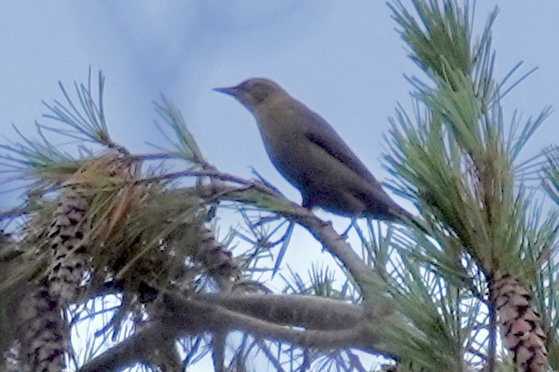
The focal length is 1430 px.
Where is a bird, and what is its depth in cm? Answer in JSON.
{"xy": [314, 155], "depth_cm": 123.4}
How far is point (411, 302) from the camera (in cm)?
73.7
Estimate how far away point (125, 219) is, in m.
0.88
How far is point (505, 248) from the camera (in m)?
0.72
